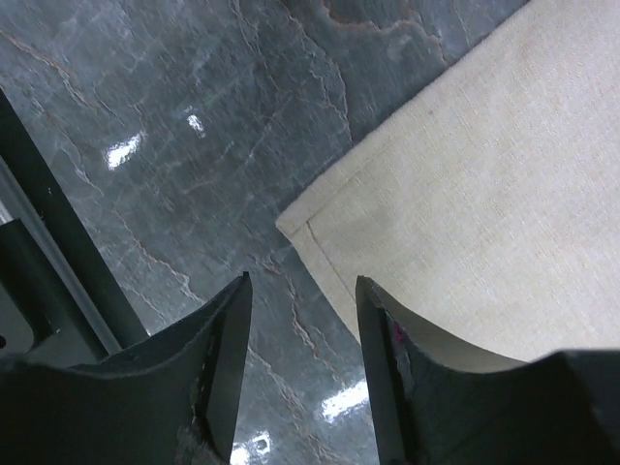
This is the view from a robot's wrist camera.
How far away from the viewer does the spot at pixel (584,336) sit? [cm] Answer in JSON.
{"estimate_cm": 20.8}
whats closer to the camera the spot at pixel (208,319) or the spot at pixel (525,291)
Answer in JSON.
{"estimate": "spot at pixel (208,319)"}
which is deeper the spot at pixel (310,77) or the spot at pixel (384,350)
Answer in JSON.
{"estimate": "spot at pixel (310,77)"}
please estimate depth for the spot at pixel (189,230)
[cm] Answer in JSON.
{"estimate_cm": 16.9}
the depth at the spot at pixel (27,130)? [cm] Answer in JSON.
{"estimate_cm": 15.3}
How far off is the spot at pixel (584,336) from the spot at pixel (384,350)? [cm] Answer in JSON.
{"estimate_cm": 17.7}
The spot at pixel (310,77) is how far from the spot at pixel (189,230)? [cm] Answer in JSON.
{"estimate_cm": 8.6}
